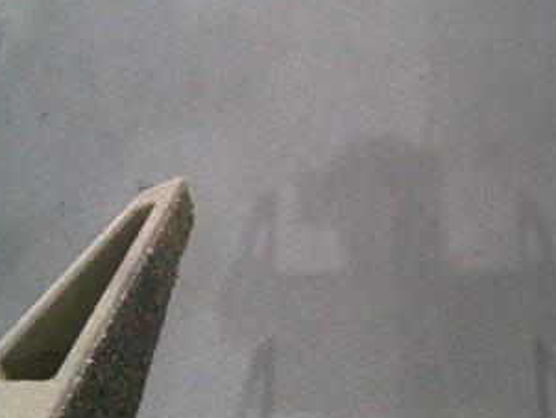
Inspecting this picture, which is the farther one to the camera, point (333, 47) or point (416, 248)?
point (333, 47)

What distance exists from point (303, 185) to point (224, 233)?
0.038 meters

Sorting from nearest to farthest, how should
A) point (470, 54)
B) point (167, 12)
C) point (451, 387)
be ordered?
point (451, 387) → point (470, 54) → point (167, 12)

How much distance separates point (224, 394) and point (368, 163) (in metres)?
0.107

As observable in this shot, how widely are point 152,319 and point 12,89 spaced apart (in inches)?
8.38

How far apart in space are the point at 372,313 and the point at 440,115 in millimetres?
92

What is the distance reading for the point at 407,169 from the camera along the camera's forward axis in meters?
0.246

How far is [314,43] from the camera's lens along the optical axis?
276 millimetres

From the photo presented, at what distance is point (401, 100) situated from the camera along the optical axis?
0.259 meters

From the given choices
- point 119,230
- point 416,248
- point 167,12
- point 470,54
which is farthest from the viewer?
point 167,12

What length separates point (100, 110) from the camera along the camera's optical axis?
0.275m

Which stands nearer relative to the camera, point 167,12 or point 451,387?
point 451,387

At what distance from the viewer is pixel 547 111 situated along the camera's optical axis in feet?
0.814

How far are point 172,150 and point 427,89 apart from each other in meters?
0.113

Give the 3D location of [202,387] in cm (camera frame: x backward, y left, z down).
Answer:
(-22.4, 2.7, 6.5)

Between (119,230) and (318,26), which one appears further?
(318,26)

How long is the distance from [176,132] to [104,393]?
189 mm

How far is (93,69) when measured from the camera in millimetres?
284

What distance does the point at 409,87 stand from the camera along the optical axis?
0.856ft

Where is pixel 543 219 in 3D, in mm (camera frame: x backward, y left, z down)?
(-230, -108, 4)

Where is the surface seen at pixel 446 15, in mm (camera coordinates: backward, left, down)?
(-273, -79, -90)

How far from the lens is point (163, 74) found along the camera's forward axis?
27.8cm

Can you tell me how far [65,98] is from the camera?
28.0 centimetres
